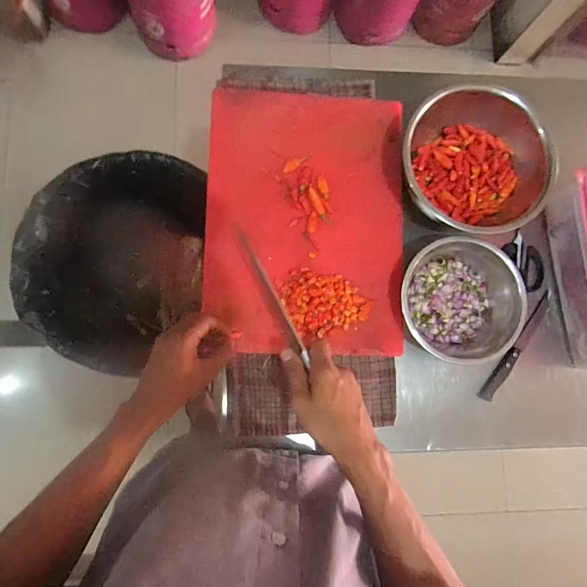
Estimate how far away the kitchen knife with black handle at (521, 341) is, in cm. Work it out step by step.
Opposite edges: (551, 293), (482, 399)
Actual span ≈ 18.9 cm
Span in pixels = √((551 - 482)² + (399 - 293)²) = 126 px
Focal length ≈ 390 px
Depth = focal length × actual span / span in pixels = 390 × 18.9 / 126 = 58.5 cm
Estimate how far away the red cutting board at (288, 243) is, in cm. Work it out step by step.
Opposite edges: (278, 92), (278, 352)
Actual span ≈ 38.3 cm
Span in pixels = 352 - 92 = 260 px
Depth = focal length × actual span / span in pixels = 390 × 38.3 / 260 = 57.4 cm
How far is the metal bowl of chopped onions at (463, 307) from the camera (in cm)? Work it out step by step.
Opposite edges: (462, 235), (462, 364)
Actual span ≈ 18.3 cm
Span in pixels = 364 - 235 = 129 px
Depth = focal length × actual span / span in pixels = 390 × 18.3 / 129 = 55.3 cm
